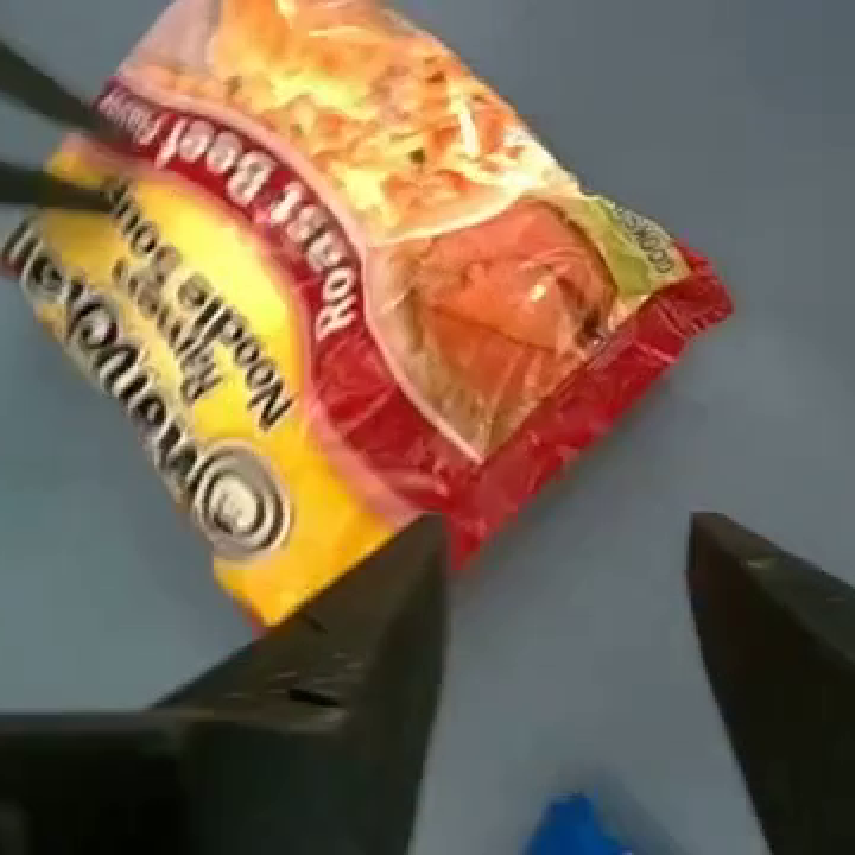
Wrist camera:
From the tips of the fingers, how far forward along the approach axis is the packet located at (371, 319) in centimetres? 4.0
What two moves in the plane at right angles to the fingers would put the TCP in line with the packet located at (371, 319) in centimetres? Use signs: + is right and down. -3.5, -2.4
